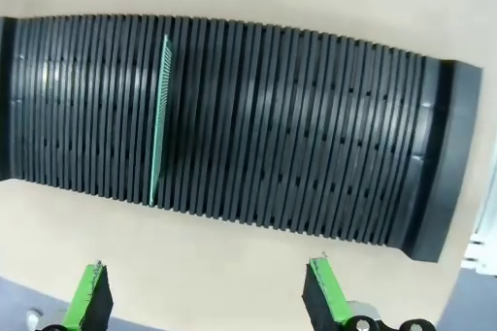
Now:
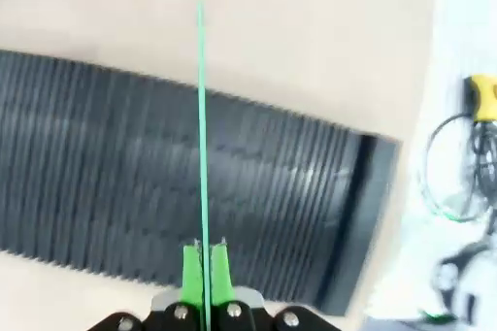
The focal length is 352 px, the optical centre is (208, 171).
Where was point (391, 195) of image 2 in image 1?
[482, 131]
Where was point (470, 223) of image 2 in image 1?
out of view
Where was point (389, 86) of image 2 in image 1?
[468, 14]
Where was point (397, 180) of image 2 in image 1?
[487, 114]
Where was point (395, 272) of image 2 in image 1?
[496, 224]
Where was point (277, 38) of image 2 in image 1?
out of view
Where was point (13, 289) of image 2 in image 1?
[105, 233]
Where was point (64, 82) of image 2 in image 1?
[139, 34]
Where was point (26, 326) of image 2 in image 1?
[118, 269]
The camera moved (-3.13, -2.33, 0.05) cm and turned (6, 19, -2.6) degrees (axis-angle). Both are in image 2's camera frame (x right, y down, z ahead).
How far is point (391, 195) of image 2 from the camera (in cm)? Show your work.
In image 1: (482, 131)
Lens distortion: too large to triangulate
Depth ≈ 35.5 cm
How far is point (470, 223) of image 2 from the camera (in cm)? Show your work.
In image 1: out of view, so can't triangulate
Depth ≈ 50.1 cm
